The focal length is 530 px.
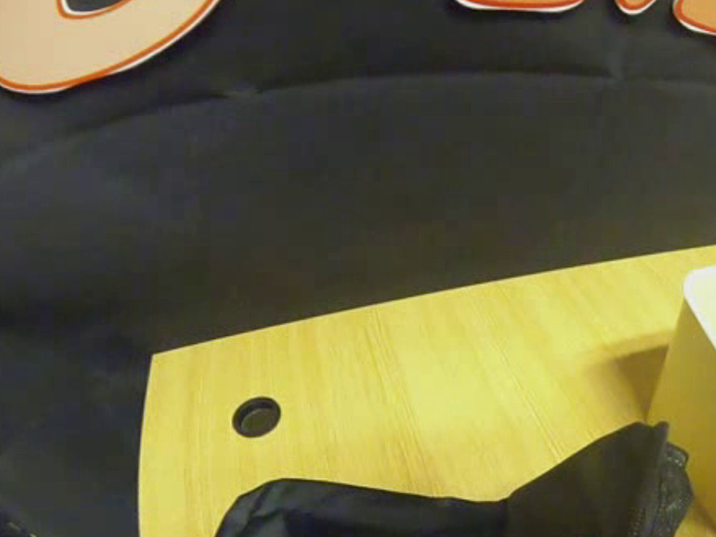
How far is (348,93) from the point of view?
484 mm

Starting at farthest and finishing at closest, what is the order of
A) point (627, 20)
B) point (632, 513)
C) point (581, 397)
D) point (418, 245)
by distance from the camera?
point (418, 245) > point (581, 397) > point (627, 20) > point (632, 513)

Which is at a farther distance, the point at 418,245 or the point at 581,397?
the point at 418,245

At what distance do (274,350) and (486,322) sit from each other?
28.1 cm

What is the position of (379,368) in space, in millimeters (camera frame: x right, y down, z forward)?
(23, 132, 614)

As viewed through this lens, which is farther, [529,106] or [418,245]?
[418,245]

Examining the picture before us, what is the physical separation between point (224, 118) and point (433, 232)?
0.956ft

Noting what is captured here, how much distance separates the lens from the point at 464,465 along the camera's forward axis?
0.474 m

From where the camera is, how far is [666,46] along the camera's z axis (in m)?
0.437

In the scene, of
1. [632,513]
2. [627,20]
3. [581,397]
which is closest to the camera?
[632,513]

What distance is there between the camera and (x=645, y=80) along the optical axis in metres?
0.471

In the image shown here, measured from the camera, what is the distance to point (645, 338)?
22.31 inches

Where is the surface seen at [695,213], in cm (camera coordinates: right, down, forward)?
(46.4, -10.6, 62.4)

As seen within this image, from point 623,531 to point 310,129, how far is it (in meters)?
0.481

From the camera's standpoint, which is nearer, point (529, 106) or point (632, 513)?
point (632, 513)

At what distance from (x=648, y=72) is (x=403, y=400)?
1.599 feet

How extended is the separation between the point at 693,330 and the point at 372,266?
0.390 m

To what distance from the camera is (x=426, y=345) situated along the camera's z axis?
63.1 cm

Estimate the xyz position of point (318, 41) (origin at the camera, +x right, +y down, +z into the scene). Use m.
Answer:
(-0.058, -0.231, 0.443)

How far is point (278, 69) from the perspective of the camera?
462 mm

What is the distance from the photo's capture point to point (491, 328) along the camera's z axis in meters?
0.635

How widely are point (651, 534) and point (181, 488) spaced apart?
539mm

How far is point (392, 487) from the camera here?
0.470 meters
